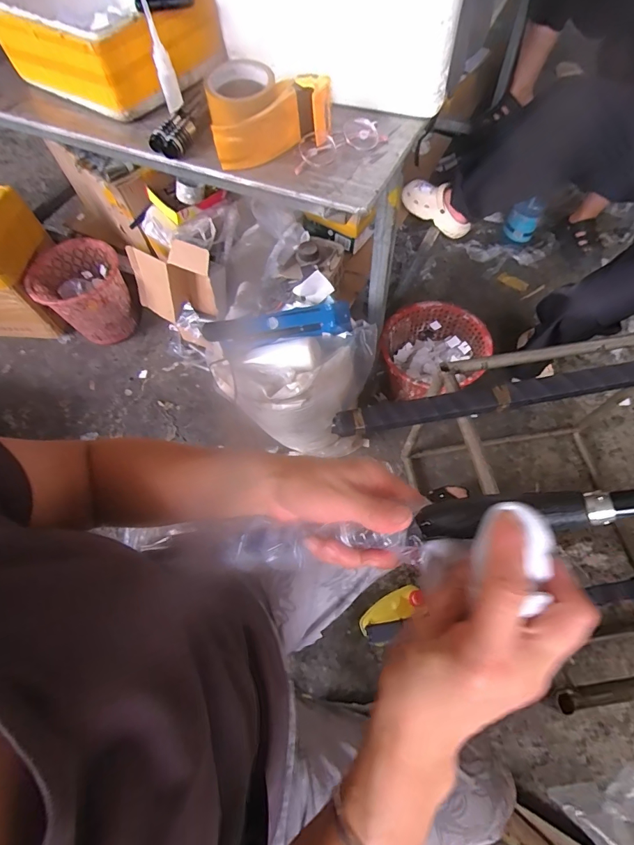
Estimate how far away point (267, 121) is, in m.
0.52
